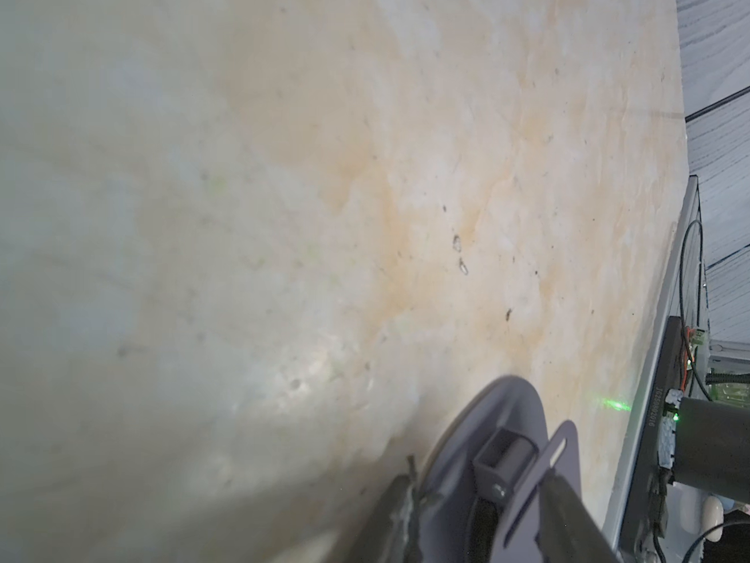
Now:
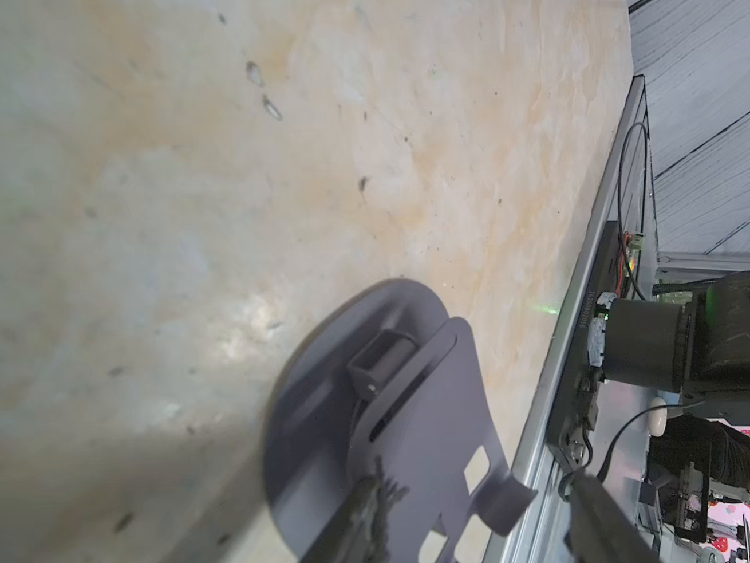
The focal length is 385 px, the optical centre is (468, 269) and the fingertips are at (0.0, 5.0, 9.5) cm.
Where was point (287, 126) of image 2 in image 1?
[470, 278]
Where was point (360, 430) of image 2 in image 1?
[499, 536]
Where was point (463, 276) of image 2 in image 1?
[565, 385]
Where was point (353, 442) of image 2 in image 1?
[494, 548]
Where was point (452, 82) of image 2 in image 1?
[566, 218]
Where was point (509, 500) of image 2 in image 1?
out of view
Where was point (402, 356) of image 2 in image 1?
[522, 458]
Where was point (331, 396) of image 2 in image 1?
[456, 490]
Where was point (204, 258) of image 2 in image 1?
[417, 392]
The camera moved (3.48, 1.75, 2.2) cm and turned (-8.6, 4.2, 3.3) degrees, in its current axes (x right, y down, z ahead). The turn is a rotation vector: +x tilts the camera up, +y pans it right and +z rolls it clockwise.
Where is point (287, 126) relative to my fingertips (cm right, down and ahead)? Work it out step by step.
Same point in image 1: (470, 278)
Lens distortion: small
Without the rotation = (470, 278) rotated by (8.6, -4.2, -3.3) degrees = (440, 221)
Parallax in x = 440 − 287 = 153 px
Pixels from centre = 440 − 468 = -28 px
Depth = (focal length × move right − pixels from centre × move ahead) ÷ parallax = (385 × 3.48 − (-28) × 2.2) ÷ 153 = (1339.8 − (-61.6)) ÷ 153 = 1401.4 ÷ 153 = 9.2 cm
Right of the camera ≈ -4.3 cm
Down from the camera ≈ -3.2 cm
From the fingertips = (right, down, depth) − fingertips = (-4.3, -3.2, 9.2) − (0.0, 5.0, 9.5) = (-4.3, -8.2, -0.3) cm
Would closing now pinch that exact spot? no
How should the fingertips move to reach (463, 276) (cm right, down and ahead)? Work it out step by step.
Same point in image 1: (565, 385)
Lens distortion: small
Without the rotation = (565, 385) rotated by (8.6, -4.2, -3.3) degrees = (537, 318)
Parallax in x = 537 − 463 = 74 px
Pixels from centre = 537 − 468 = 69 px
Depth = (focal length × move right − pixels from centre × move ahead) ÷ parallax = (385 × 3.48 − 69 × 2.2) ÷ 74 = (1339.8 − 151.8) ÷ 74 = 1188 ÷ 74 = 16.1 cm
Right of the camera = (x − centre x) × depth ÷ focal length = (463 − 468) × 16.1 ÷ 385 = -0.2 cm
Down from the camera = (y − centre y) × depth ÷ focal length = (276 − 269) × 16.1 ÷ 385 = 0.3 cm
From the fingertips = (right, down, depth) − fingertips = (-0.2, 0.3, 16.1) − (0.0, 5.0, 9.5) = (-0.2, -4.7, 6.6) cm
Would closing now pinch that exact spot? no
